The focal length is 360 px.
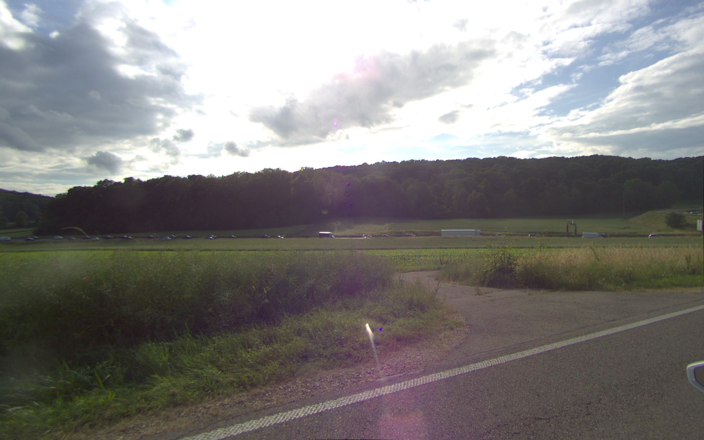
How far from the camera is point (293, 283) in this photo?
5.85 m

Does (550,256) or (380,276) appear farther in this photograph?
(550,256)

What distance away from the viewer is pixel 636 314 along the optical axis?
622 cm

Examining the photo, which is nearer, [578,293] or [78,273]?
[78,273]

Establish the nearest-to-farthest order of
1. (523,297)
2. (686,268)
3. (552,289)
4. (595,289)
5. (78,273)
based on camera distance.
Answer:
1. (78,273)
2. (523,297)
3. (595,289)
4. (552,289)
5. (686,268)

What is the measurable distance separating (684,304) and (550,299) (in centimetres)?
231

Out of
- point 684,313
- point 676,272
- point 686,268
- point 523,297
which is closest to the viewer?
point 684,313

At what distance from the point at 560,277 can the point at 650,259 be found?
4315 mm

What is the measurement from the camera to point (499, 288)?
10602 millimetres

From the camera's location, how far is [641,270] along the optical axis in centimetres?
1166

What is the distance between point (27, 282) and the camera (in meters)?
4.06

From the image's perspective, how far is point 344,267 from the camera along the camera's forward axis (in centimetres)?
774

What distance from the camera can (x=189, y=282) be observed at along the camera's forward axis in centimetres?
475

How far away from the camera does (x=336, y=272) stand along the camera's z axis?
7.45 m

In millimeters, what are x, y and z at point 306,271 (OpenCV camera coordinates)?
(-921, 894, 6852)

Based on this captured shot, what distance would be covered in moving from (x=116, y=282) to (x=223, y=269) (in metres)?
1.42

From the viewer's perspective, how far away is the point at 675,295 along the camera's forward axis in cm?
795

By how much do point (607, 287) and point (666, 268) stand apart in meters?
4.45

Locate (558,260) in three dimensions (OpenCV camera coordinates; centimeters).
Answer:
(631, 111, 1116)

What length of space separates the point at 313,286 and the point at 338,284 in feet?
2.80

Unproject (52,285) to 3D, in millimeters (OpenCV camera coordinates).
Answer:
(-3360, 669, 4014)

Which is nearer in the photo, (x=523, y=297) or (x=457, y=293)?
(x=523, y=297)

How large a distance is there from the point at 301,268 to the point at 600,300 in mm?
6221
